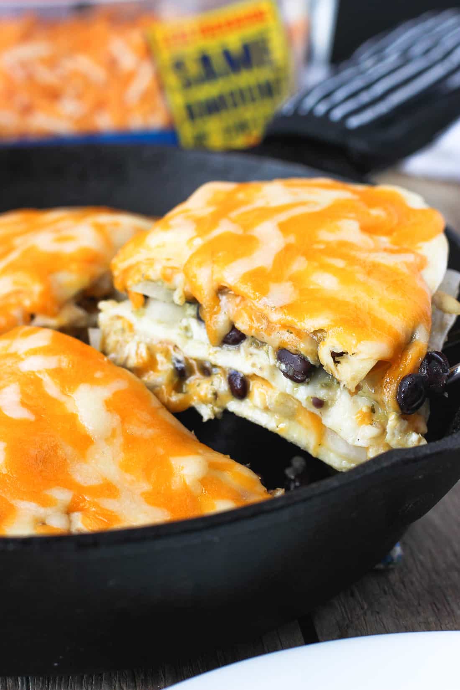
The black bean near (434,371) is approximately 9 millimeters in width.
